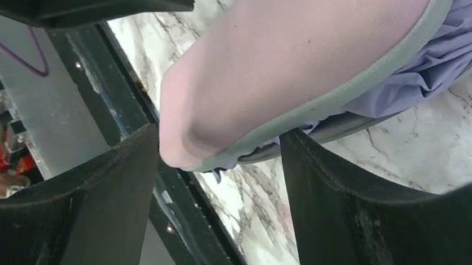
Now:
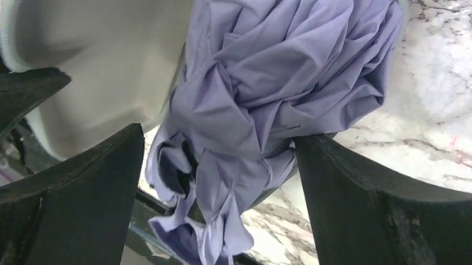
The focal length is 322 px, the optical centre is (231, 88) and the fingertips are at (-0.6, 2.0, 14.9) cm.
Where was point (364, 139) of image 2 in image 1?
[377, 162]
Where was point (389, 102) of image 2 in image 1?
[422, 145]
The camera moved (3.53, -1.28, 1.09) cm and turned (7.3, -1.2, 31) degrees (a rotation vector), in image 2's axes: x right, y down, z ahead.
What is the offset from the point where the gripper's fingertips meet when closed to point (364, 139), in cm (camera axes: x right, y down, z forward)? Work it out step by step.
Match in image 1: (377, 162)
Lens distortion: small
Corrected for the turn = (377, 162) rotated by (-7.3, 1.2, -31) degrees = (417, 114)
Parallax in x = 417 - 364 = 53 px
Pixels from centre = 417 - 231 = 186 px
Depth = (focal length · move right - pixels from centre · move ahead) / parallax = (322 · 3.53 - 186 · 1.09) / 53 = (1136.66 - 202.74) / 53 = 933.92 / 53 = 17.6 cm
Right of the camera = (x - centre x) · depth / focal length = (364 - 231) · 17.6 / 322 = 7.3 cm
Down from the camera = (y - centre y) · depth / focal length = (139 - 88) · 17.6 / 322 = 2.8 cm
Offset = (right, down, depth) - fingertips = (7.3, 2.8, 17.6) - (-0.6, 2.0, 14.9) = (7.9, 0.8, 2.7) cm
Between the fingers? no
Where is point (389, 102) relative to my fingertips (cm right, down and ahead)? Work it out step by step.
Match in image 1: (422, 145)
Lens distortion: small
Corrected for the turn = (422, 145) rotated by (-7.3, 1.2, -31) degrees = (446, 75)
Parallax in x = 446 - 389 = 57 px
Pixels from centre = 446 - 231 = 215 px
Depth = (focal length · move right - pixels from centre · move ahead) / parallax = (322 · 3.53 - 215 · 1.09) / 57 = (1136.66 - 234.35) / 57 = 902.31 / 57 = 15.8 cm
Right of the camera = (x - centre x) · depth / focal length = (389 - 231) · 15.8 / 322 = 7.8 cm
Down from the camera = (y - centre y) · depth / focal length = (102 - 88) · 15.8 / 322 = 0.7 cm
Offset = (right, down, depth) - fingertips = (7.8, 0.7, 15.8) - (-0.6, 2.0, 14.9) = (8.4, -1.3, 0.9) cm
Between the fingers? no
